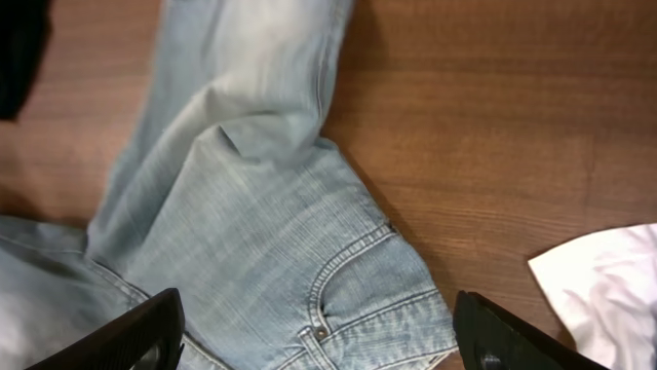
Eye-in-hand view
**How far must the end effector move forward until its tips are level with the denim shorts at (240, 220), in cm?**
18.7 cm

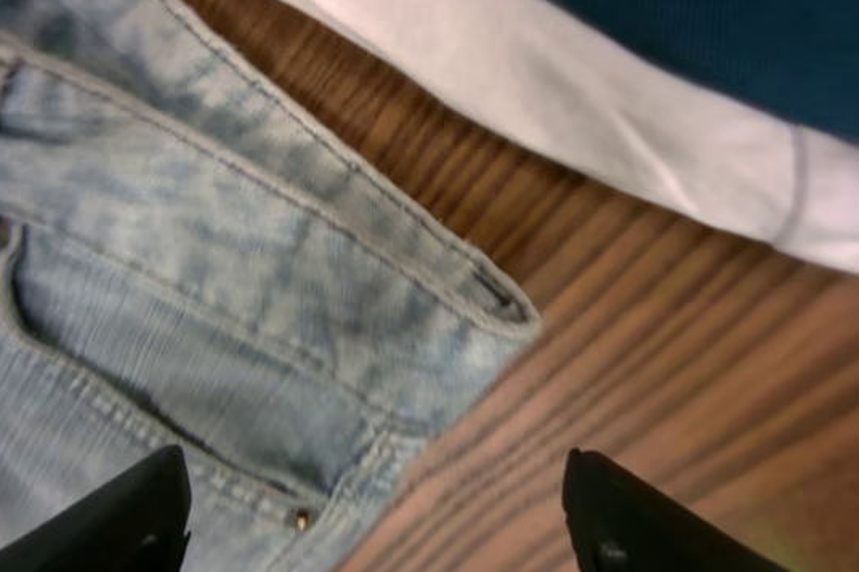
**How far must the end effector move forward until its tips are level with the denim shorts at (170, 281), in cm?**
4.1 cm

